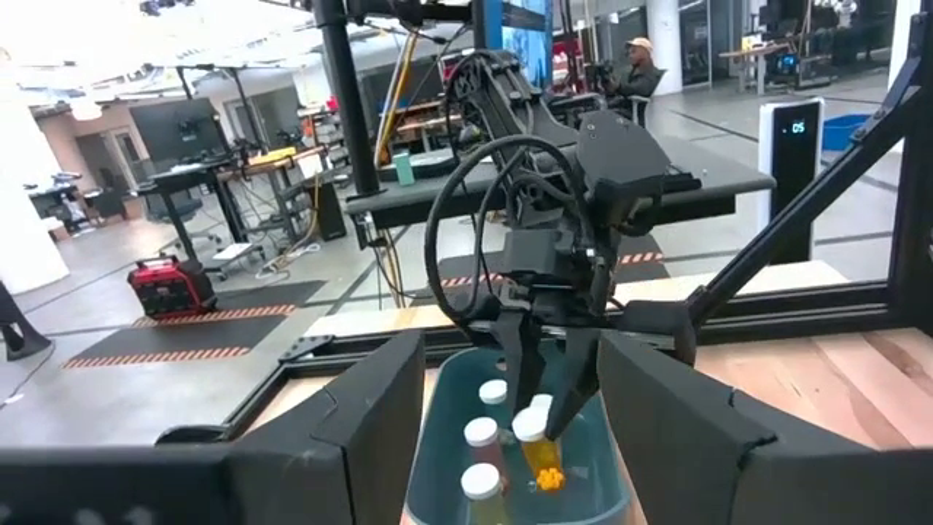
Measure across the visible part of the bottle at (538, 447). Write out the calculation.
Actual span ~ 5.9 cm
Endpoints: (527, 408), (551, 491)
Span in the image = sqrt((551 - 527)**2 + (491 - 408)**2) = 86 px
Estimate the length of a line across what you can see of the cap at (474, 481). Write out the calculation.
Actual span ~ 2.7 cm
Endpoints: (461, 481), (499, 481)
Span in the image = 499 - 461 = 38 px
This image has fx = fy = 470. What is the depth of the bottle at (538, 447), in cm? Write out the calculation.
Depth = focal length * actual span / span in the image = 470 * 5.9 / 86 = 32.2 cm
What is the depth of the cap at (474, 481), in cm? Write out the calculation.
Depth = focal length * actual span / span in the image = 470 * 2.7 / 38 = 33.4 cm
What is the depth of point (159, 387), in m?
2.533
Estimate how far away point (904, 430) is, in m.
0.372
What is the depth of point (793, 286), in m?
0.598
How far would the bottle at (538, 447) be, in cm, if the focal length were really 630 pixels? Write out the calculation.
Depth = focal length * actual span / span in the image = 630 * 5.9 / 86 = 43.2 cm
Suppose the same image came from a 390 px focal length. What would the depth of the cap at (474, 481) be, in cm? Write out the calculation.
Depth = focal length * actual span / span in the image = 390 * 2.7 / 38 = 27.7 cm
